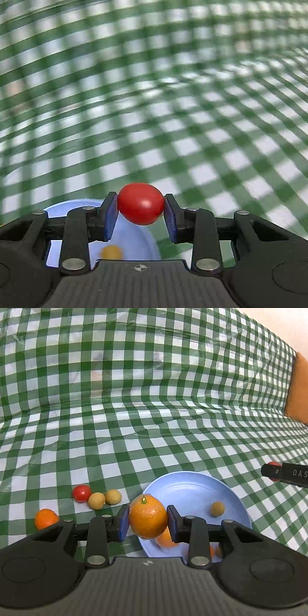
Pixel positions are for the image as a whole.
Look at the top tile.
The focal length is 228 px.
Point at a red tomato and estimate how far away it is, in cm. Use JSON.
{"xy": [140, 207], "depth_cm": 13.3}
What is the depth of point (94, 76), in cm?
53.1
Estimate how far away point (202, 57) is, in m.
0.560
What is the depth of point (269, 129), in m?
0.362
